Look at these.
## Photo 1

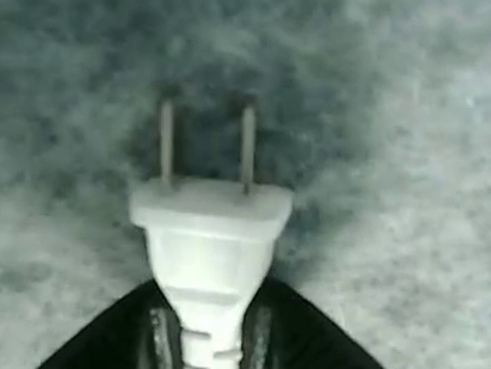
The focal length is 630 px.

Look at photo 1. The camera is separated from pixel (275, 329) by 0.105 m.
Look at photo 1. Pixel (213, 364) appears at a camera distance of 0.111 m.
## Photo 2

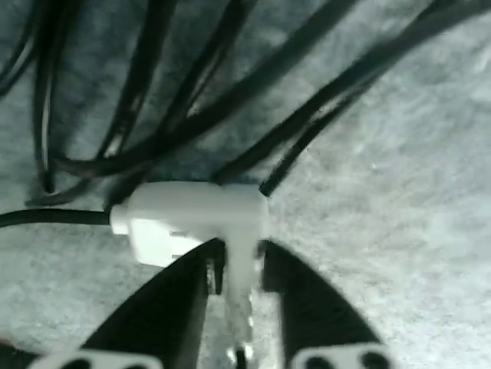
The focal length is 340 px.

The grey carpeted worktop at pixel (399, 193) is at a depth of 0.119 m.
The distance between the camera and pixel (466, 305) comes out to 0.172 m.
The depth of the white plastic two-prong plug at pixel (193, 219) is 0.123 m.
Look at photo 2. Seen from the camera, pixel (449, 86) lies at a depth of 0.091 m.
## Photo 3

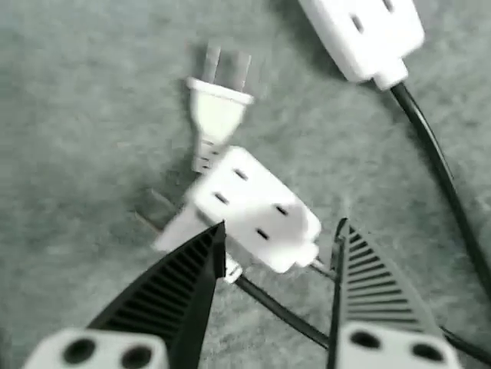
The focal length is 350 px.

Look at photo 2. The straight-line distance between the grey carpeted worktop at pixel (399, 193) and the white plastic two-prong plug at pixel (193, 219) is 0.072 m.
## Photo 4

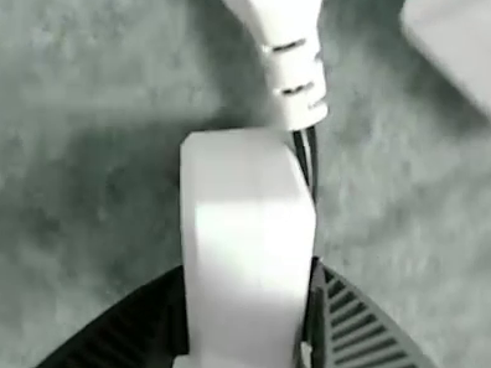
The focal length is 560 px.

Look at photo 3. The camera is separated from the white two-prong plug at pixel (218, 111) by 0.141 m.
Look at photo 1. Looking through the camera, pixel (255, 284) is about 0.101 m away.
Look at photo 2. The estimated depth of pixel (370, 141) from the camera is 0.104 m.
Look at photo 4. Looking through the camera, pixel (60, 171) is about 0.110 m away.
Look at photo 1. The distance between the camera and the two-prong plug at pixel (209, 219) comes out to 0.093 m.
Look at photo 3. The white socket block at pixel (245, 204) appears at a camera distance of 0.139 m.
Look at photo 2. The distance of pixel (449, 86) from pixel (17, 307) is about 0.217 m.
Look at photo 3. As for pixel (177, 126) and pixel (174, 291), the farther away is pixel (177, 126).
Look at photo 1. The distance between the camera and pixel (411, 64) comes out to 0.085 m.
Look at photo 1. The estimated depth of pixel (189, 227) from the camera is 0.093 m.
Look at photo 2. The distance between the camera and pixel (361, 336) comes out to 0.083 m.
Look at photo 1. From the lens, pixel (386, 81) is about 0.086 m away.
